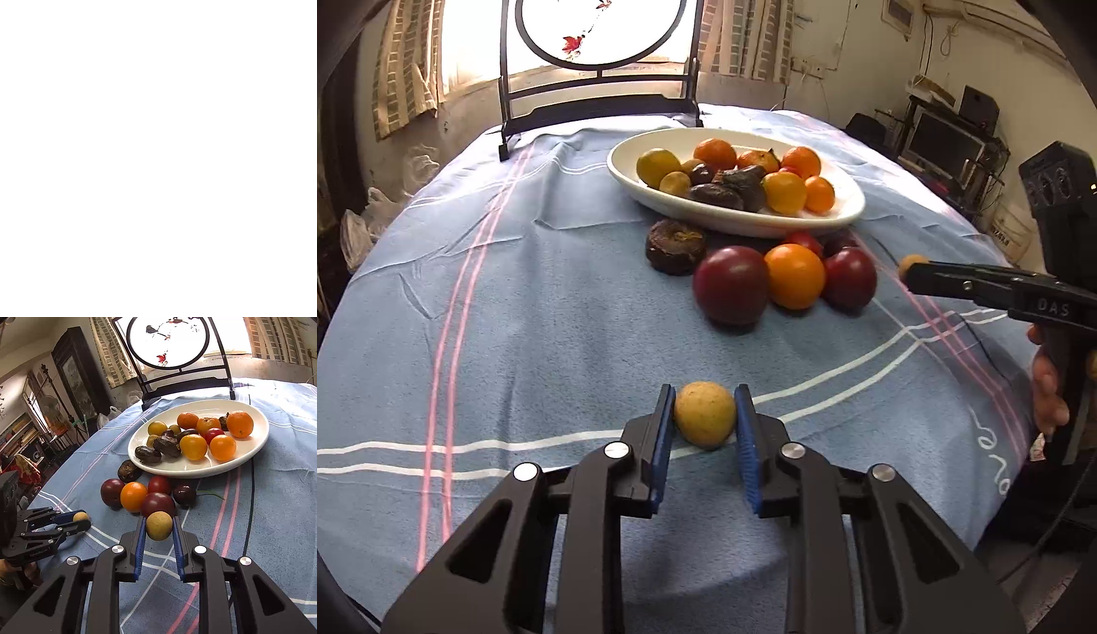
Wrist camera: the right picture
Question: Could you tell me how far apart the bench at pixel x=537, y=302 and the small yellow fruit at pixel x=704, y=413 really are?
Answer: 11.9 centimeters

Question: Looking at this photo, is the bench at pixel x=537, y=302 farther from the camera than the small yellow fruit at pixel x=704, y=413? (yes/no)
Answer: Yes

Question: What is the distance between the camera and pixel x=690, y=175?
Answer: 23.6 centimeters

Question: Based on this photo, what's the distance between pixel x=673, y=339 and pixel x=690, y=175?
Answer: 15.8 centimeters

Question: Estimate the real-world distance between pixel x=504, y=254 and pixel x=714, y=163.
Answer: 20.5 centimeters

